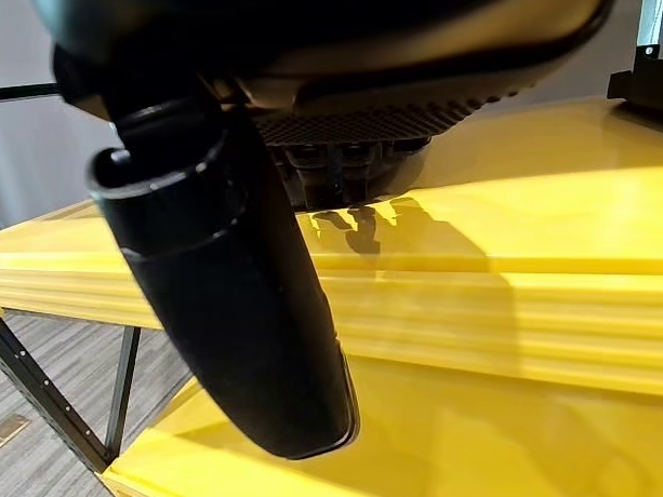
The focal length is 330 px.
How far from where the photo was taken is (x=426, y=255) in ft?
0.375

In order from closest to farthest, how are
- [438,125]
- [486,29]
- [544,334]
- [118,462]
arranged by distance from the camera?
[486,29]
[438,125]
[544,334]
[118,462]

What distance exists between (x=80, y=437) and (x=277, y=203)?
692 mm

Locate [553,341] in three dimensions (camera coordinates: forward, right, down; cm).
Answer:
(11.2, 7.6, 3.2)

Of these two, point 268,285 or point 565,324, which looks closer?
point 268,285

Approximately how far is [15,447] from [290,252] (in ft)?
4.737

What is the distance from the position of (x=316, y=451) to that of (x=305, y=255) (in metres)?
0.049

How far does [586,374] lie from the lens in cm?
11.3

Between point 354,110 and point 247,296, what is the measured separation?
1.74 inches

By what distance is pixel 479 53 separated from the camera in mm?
57

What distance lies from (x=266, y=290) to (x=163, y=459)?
675 millimetres

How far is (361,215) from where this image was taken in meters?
0.162

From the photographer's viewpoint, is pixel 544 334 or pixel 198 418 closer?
pixel 544 334

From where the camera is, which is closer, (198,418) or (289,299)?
(289,299)

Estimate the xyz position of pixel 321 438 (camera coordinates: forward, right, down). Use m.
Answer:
(0.075, -0.002, 0.045)

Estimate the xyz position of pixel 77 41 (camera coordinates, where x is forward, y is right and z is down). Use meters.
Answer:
(0.047, -0.037, -0.030)

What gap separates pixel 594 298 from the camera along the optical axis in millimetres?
104

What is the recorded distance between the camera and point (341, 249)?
13.1 cm

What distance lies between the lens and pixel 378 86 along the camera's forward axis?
6.2 centimetres

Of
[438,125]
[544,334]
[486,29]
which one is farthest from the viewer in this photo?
[544,334]

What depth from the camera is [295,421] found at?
7.1 centimetres

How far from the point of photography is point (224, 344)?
63 mm
